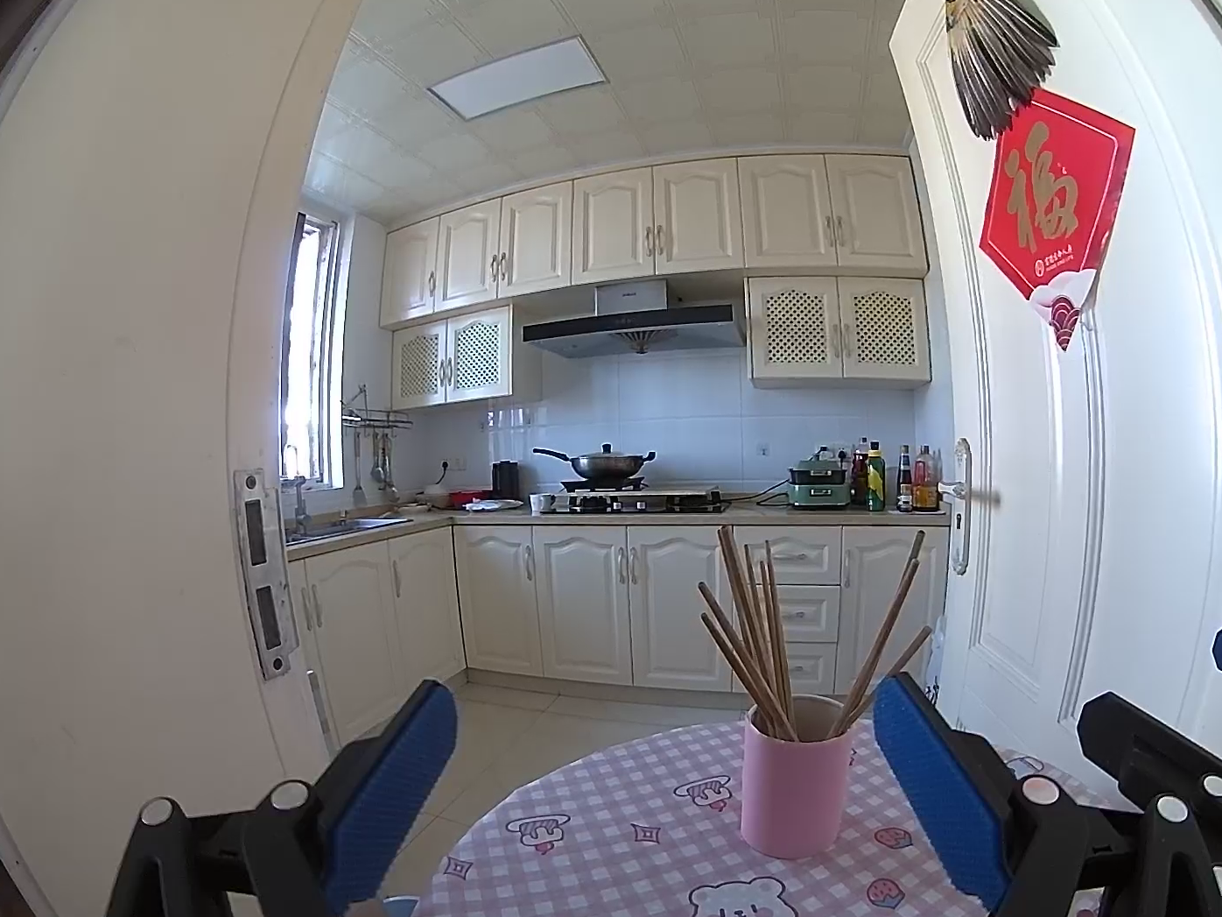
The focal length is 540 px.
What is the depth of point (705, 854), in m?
0.36
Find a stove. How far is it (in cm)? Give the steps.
Pixel: (586, 501)
Opposite edges: (558, 500), (723, 500)
Size in pixels = 723 - 558 = 165 px
Actual size ≈ 71.1 cm
Distance = focal length × actual size / size in pixels = 540 × 71.1 / 165 = 232.7 cm
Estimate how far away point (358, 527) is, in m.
1.85
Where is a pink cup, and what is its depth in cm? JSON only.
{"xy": [790, 786], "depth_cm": 34.2}
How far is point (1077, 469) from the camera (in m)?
0.54
